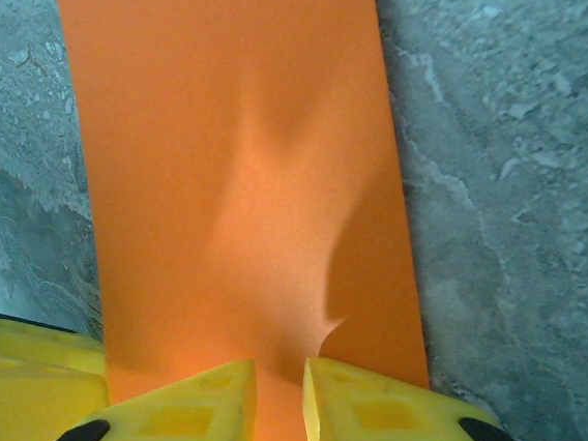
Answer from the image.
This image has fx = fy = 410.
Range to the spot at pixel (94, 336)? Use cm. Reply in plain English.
From where the picture was taken, the spot at pixel (94, 336) is about 15.0 cm away.
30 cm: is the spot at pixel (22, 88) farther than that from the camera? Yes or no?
no
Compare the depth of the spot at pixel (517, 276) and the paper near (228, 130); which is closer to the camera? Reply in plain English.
In this photo, of the spot at pixel (517, 276) and the paper near (228, 130), the one closer to the camera is the spot at pixel (517, 276).
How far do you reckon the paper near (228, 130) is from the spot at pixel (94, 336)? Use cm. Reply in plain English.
Measured point to point, the paper near (228, 130) and the spot at pixel (94, 336) are 10.7 cm apart.
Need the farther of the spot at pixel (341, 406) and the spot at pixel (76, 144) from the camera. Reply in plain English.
Of the pair the spot at pixel (341, 406) and the spot at pixel (76, 144), the one farther out is the spot at pixel (76, 144).
